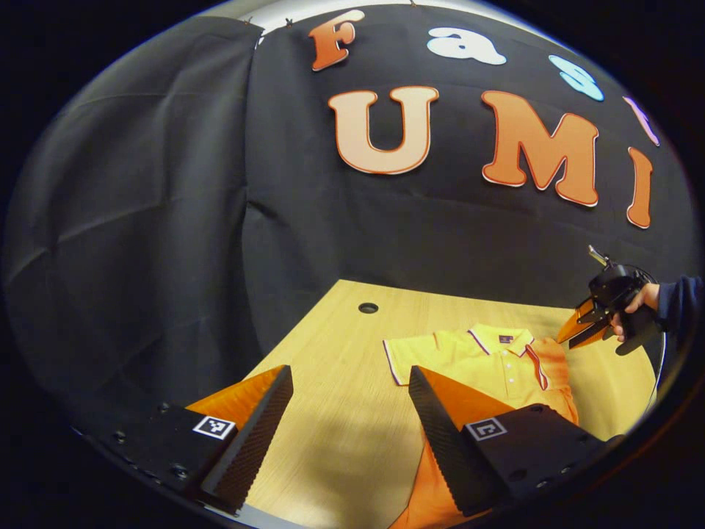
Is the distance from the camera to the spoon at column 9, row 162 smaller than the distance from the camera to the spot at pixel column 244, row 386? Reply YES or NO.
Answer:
not visible
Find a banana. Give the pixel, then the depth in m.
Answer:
banana not visible
